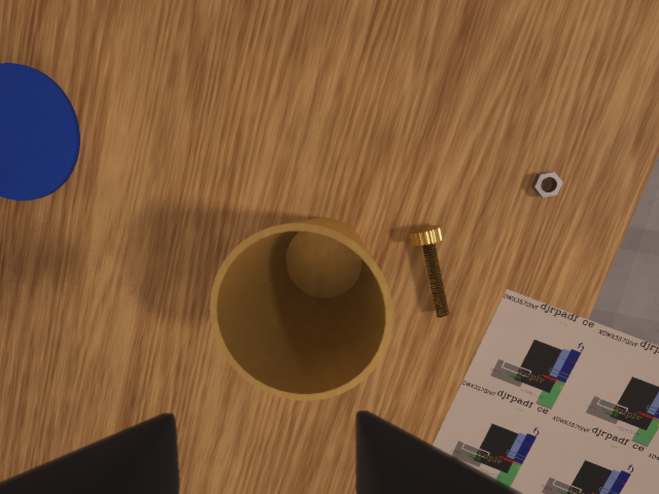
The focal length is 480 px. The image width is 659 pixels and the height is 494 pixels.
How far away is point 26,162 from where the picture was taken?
0.30 m

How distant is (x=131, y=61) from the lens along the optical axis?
28.6 centimetres

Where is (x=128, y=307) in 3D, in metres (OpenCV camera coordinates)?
(-0.135, 0.040, 0.316)

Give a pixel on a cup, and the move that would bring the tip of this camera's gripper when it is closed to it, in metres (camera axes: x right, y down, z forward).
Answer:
(302, 310), offset (-0.003, -0.005, 0.179)

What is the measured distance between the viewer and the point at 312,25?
10.78 inches

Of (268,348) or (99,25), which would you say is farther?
(99,25)

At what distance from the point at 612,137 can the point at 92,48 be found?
0.30m

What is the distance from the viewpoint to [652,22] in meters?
0.26

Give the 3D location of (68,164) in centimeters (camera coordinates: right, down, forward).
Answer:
(-16.5, -5.2, 29.7)

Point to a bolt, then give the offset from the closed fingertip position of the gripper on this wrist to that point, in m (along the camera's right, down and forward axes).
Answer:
(432, 263), offset (0.072, -0.032, 0.183)

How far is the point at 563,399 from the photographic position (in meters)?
0.30

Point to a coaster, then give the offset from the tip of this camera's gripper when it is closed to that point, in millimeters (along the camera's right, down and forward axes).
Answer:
[16,132], offset (-185, -114, 198)

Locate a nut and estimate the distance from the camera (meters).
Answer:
[554,187], 0.275 meters

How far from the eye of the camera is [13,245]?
31.5 centimetres

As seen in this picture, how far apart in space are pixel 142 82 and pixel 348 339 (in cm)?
19.6

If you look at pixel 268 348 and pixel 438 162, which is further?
pixel 438 162

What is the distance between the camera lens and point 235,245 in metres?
0.30

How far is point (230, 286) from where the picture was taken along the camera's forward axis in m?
0.21

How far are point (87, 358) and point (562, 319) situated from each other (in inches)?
12.16

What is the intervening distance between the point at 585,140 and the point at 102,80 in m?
0.28
